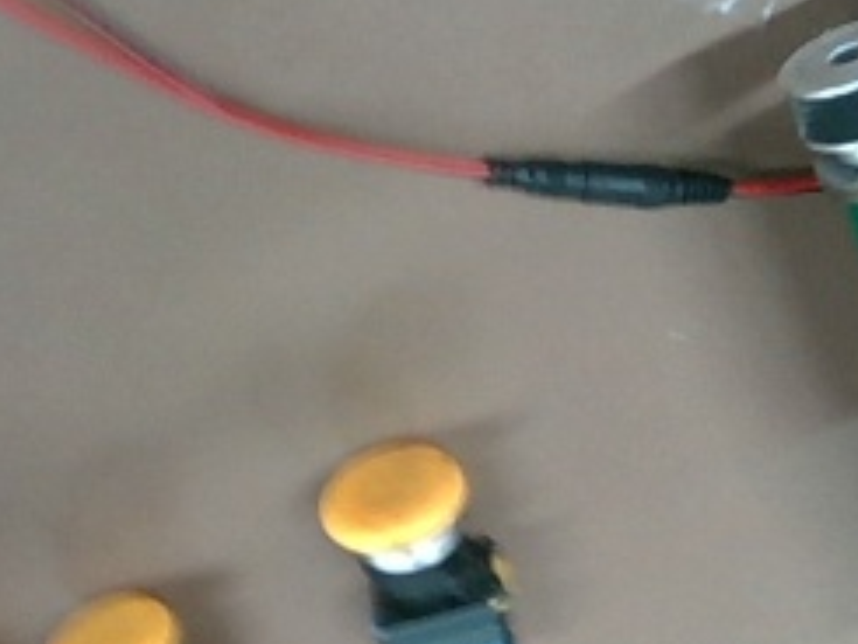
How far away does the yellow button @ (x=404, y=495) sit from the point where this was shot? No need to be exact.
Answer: Roughly 35 centimetres.
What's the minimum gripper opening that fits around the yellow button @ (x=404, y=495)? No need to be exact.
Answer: Roughly 4 centimetres.
